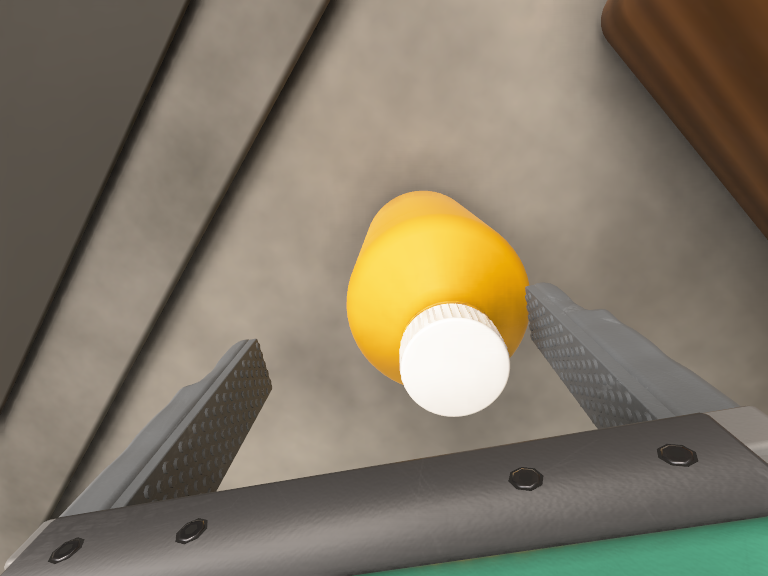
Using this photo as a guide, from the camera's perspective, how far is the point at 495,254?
0.196 metres

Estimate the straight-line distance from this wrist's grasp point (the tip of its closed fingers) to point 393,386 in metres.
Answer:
0.227

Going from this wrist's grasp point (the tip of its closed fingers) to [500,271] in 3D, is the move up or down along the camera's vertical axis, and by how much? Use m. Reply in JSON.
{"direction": "up", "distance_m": 0.028}

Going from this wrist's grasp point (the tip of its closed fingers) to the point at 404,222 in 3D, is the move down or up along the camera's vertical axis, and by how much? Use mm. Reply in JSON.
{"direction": "up", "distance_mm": 51}

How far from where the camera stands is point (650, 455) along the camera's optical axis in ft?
0.205

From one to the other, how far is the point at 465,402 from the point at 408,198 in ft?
0.577

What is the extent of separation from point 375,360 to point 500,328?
0.061m

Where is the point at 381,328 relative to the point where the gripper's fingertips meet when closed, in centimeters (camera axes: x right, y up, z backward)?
(-0.5, 0.3, -1.2)

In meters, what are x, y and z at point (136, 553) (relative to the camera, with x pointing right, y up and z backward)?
(-0.036, -0.039, -0.066)

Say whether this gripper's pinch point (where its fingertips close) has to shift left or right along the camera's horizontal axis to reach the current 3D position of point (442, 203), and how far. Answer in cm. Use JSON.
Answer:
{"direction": "right", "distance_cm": 2.9}

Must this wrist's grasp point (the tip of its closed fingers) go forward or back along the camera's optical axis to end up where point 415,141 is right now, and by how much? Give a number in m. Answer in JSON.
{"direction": "forward", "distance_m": 0.157}

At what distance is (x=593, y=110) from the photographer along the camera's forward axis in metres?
0.332

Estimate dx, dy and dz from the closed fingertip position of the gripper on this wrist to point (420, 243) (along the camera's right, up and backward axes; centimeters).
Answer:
(1.2, 4.0, -1.0)

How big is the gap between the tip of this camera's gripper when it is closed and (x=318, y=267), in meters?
0.200

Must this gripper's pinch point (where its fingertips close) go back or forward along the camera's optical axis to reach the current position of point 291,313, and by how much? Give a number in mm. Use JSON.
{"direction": "forward", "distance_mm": 199}

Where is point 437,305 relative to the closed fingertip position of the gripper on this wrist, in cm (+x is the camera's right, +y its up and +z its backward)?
(1.6, 1.5, 1.9)

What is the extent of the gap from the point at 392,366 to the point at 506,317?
56 mm

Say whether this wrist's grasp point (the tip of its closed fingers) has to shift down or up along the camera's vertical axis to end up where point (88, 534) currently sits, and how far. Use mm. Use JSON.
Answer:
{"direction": "down", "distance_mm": 19}

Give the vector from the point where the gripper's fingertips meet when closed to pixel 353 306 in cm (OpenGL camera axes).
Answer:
(-1.8, 1.3, -2.4)

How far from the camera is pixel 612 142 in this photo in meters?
0.338
